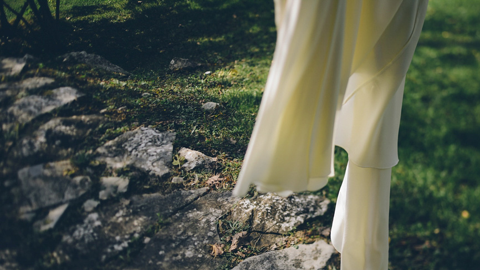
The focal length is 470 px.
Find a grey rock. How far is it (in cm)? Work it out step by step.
Pixel: (120, 224)
Endpoints: (57, 253), (205, 188)
Apparent size = √((205 − 57)² + (253 − 188)²) = 162 px
True size ≈ 50.0 cm
Depth = focal length × true size / apparent size = 470 × 50.0 / 162 = 145.1 cm
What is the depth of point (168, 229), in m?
1.537
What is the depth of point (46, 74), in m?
1.446
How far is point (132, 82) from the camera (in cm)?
156.6
